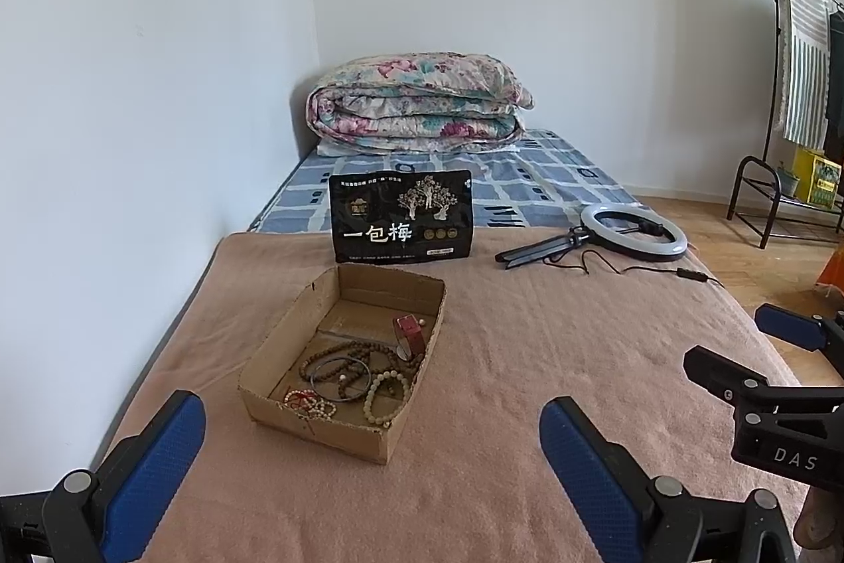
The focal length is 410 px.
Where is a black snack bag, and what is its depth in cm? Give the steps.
Position in the image: (402, 218)
Endpoints: (330, 220), (473, 213)
Span in pixels = sqrt((473 - 330)^2 + (220 - 213)^2) = 143 px
Real span: about 23.7 cm
Distance from the camera = focal length * real span / span in pixels = 410 * 23.7 / 143 = 68.0 cm
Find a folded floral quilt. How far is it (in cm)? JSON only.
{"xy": [417, 105], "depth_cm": 121.8}
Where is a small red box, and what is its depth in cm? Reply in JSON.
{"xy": [411, 334], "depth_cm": 45.6}
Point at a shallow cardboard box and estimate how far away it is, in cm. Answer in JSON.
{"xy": [301, 420], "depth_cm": 36.7}
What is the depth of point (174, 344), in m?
0.536
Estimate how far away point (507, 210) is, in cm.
88.0
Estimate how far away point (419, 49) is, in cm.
151.0
